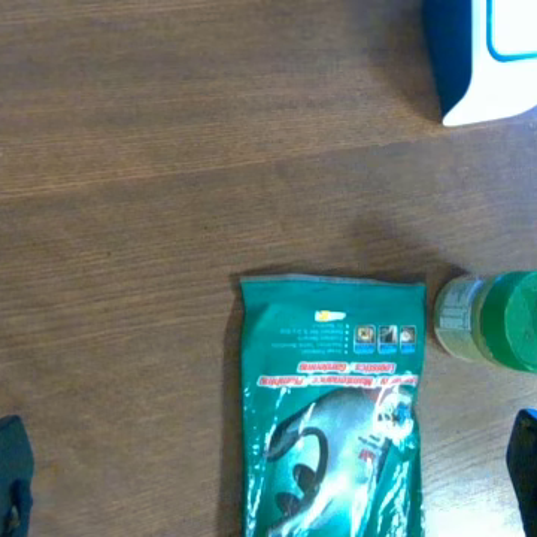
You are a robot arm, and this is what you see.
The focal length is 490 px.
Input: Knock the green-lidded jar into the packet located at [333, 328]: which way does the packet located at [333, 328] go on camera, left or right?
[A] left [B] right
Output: [A] left
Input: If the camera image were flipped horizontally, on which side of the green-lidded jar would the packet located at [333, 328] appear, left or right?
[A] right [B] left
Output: [A] right
